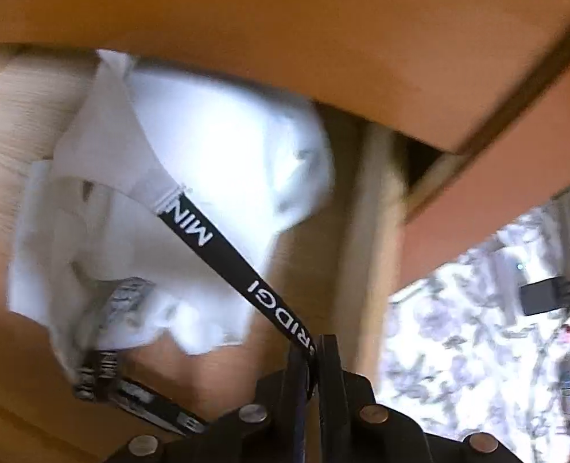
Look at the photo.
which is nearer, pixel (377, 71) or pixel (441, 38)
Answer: pixel (441, 38)
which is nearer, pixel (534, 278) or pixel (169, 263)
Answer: pixel (169, 263)
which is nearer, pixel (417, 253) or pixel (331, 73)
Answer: pixel (331, 73)
